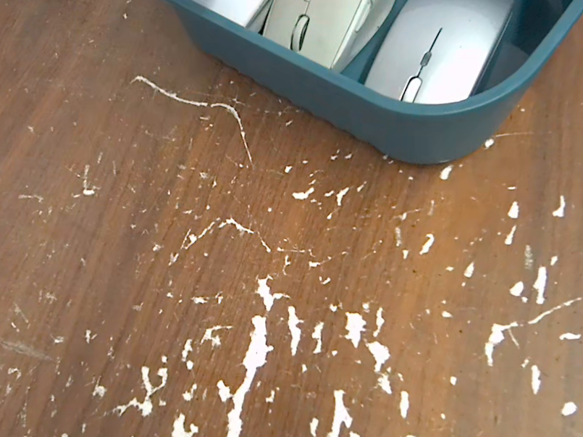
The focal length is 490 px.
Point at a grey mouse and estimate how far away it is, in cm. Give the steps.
Location: (434, 57)
Edges: (395, 20), (490, 62)
Span in the image = sqrt((490 - 395)^2 + (62 - 20)^2) = 104 px
Real span: about 5.5 cm
Depth = focal length * real span / span in the image = 490 * 5.5 / 104 = 25.9 cm
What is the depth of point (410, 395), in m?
0.231
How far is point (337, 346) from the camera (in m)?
0.248
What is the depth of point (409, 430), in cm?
22.5
